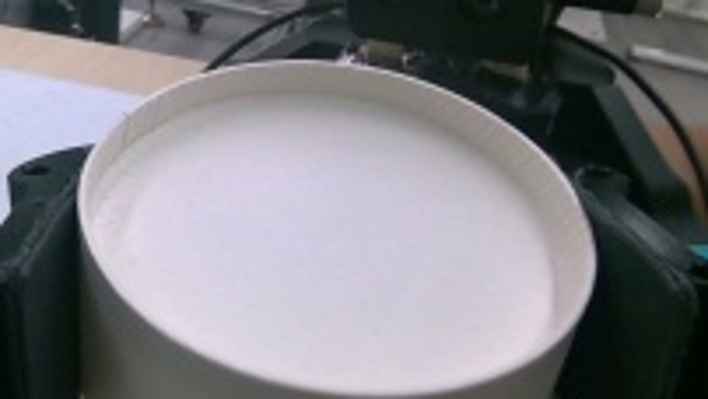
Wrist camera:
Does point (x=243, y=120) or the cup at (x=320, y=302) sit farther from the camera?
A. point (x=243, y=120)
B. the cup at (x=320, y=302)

A.

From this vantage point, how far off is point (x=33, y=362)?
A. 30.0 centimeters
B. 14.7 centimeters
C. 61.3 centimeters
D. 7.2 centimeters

D.

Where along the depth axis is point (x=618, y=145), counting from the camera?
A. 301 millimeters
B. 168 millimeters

B.

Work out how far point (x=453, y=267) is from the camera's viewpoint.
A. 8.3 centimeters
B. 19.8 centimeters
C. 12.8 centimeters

A.

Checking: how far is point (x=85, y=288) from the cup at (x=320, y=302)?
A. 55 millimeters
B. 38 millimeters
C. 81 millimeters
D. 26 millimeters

D.

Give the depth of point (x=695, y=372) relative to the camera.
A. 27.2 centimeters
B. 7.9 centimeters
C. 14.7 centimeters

B.

